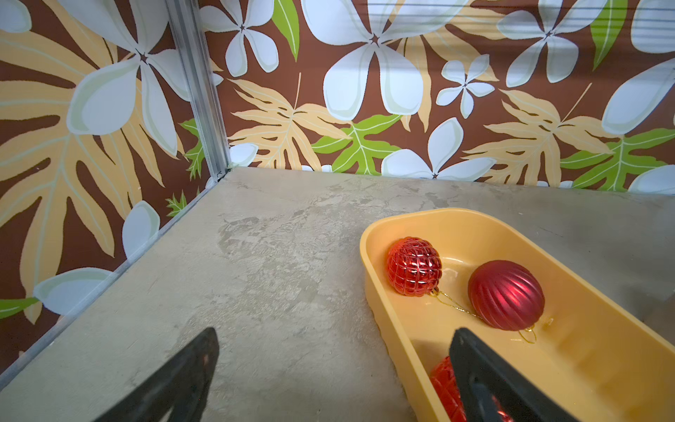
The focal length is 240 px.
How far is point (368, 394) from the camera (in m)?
0.180
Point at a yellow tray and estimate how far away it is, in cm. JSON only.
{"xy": [601, 364], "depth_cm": 18.0}
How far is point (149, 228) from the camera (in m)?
0.378
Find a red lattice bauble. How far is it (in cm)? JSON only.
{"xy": [413, 260], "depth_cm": 23.3}
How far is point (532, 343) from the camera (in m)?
0.215
